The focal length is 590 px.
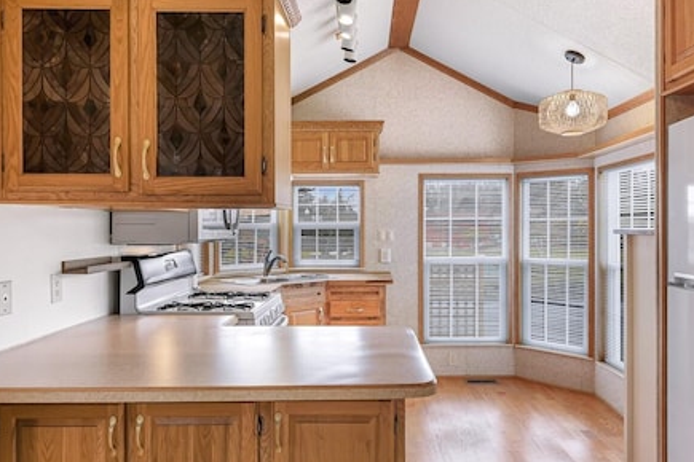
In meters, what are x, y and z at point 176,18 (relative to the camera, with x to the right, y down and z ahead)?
(-0.58, -0.73, 2.06)

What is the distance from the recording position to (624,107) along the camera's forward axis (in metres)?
4.20

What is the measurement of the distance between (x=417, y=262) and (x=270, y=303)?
231 cm

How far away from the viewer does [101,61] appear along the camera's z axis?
2.06 metres

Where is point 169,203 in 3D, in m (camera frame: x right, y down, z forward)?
(-0.61, -0.10, 2.07)

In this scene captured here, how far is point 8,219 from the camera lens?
2.11 m

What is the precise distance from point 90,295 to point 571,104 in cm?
288

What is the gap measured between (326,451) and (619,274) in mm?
3503

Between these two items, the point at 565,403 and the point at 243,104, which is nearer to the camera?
the point at 243,104

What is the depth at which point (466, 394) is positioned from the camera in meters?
4.85

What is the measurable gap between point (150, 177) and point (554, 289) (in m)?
4.08

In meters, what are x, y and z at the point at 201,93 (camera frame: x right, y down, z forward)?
(-0.50, -0.48, 2.07)

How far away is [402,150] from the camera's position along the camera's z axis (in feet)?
18.0

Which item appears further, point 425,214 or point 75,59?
point 425,214

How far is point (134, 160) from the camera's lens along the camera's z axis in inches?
80.7

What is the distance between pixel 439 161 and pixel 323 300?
67.4 inches

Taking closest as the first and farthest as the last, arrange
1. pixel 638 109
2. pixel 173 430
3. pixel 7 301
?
pixel 173 430 → pixel 7 301 → pixel 638 109

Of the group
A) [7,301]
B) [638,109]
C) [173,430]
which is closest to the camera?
[173,430]

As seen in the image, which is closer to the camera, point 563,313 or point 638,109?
point 638,109

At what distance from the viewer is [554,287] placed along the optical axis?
17.0 feet

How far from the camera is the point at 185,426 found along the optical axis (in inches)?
69.1

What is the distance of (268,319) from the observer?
3.38 meters

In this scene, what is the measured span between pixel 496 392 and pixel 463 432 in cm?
109
